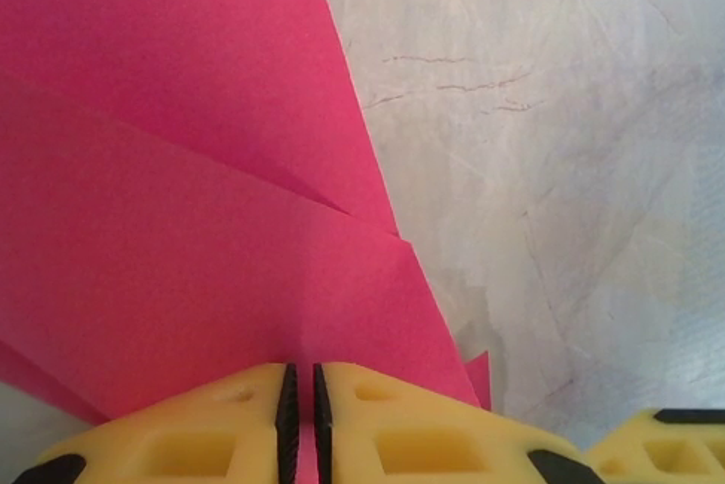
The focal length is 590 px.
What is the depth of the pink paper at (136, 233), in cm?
7.2
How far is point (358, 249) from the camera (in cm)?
9.6
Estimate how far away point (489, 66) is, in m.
0.114
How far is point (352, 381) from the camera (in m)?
0.080
